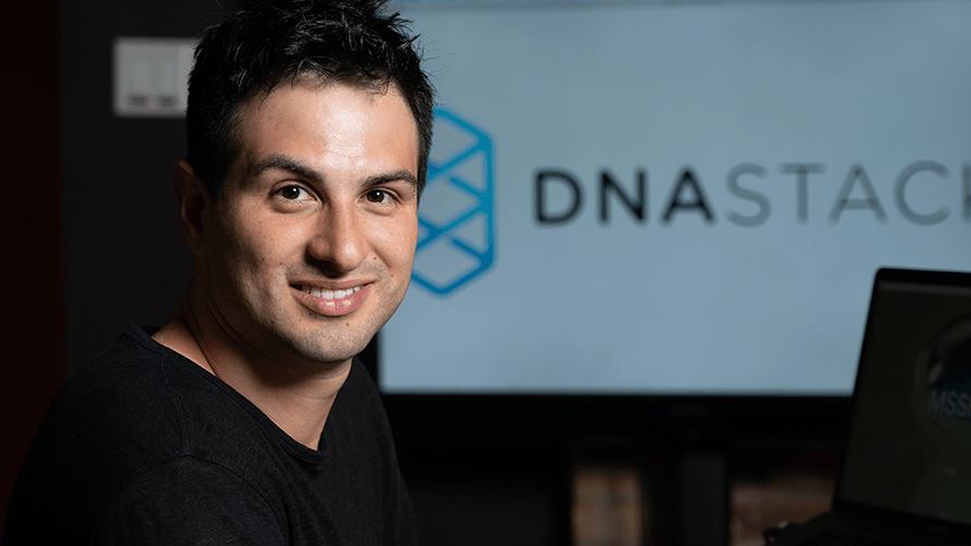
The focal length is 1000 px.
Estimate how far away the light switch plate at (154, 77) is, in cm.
224.2
